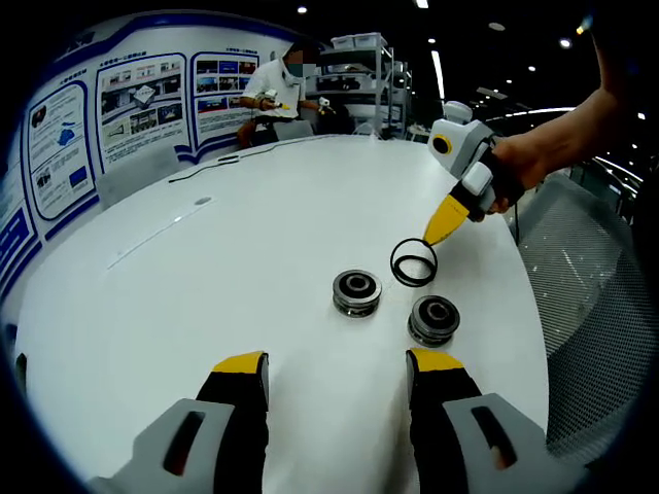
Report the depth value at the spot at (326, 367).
0.139 m
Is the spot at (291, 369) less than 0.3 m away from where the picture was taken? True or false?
true
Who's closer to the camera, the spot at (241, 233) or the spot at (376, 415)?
the spot at (376, 415)
